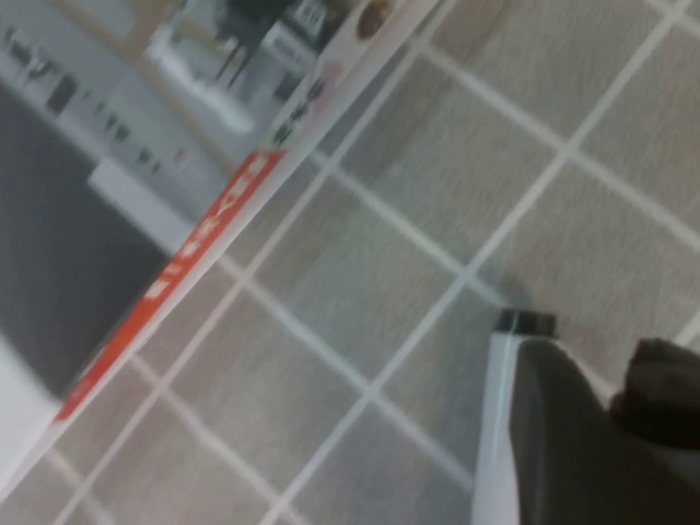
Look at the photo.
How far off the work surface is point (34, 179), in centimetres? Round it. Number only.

2

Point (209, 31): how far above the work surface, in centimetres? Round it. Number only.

2

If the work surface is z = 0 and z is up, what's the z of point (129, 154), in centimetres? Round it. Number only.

2

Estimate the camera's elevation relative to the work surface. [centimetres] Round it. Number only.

18

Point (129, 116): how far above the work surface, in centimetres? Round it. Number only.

2

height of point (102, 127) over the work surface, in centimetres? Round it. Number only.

2

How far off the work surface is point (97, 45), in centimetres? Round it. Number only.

2

